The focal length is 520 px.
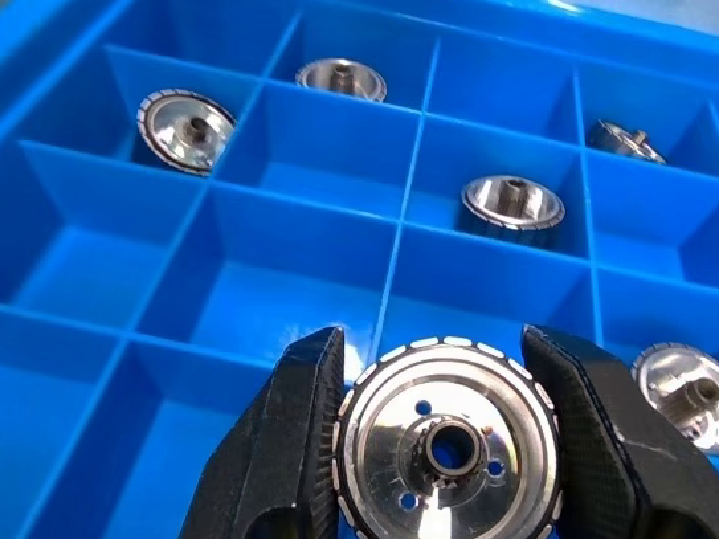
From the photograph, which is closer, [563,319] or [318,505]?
[318,505]

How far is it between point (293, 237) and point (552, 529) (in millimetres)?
106

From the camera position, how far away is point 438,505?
0.240 feet

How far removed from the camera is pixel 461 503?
73mm

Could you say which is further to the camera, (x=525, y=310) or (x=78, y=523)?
(x=525, y=310)

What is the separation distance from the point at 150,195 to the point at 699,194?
17.8 centimetres

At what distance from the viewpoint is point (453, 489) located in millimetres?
74

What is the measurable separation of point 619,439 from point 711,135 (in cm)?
17.9

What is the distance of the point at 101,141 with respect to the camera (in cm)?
17.7

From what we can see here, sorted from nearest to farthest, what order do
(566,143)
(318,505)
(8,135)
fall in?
(318,505) < (8,135) < (566,143)

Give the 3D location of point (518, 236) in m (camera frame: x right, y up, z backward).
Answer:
(0.050, 0.010, -0.163)

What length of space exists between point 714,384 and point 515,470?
91 mm

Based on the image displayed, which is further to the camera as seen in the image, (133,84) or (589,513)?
(133,84)

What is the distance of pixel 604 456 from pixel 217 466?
4.9 centimetres

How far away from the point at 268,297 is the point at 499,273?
2.77 inches

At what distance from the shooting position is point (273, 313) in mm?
159

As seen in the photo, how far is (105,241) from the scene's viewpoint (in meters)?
0.17

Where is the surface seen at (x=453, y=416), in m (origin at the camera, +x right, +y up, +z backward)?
(0.014, -0.022, -0.078)

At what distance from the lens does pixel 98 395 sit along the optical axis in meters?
0.11

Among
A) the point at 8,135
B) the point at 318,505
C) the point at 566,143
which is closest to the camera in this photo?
the point at 318,505

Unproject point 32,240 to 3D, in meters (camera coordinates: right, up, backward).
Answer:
(-0.096, 0.008, -0.154)

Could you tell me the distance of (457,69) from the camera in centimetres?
20.5

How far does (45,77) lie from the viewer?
0.505 ft
